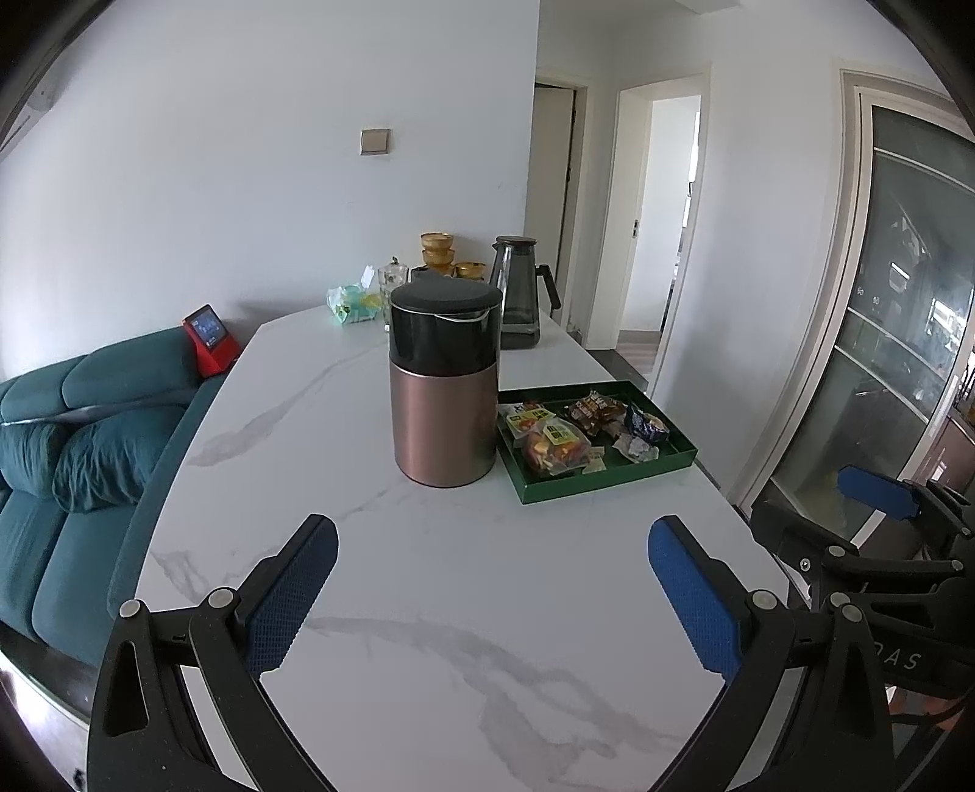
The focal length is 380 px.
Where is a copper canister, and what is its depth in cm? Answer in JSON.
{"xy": [445, 331], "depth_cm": 37.2}
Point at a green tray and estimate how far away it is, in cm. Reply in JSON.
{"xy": [678, 452], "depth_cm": 56.8}
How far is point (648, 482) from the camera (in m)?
0.516
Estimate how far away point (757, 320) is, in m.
1.219
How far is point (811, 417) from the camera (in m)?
1.126
